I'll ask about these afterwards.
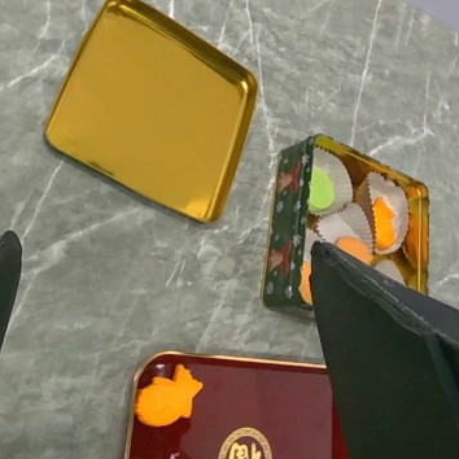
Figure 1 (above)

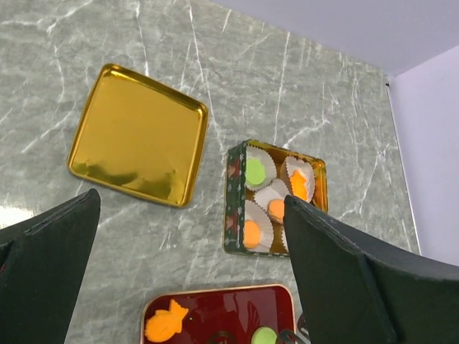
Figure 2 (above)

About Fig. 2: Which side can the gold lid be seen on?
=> left
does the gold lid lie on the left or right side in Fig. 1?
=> left
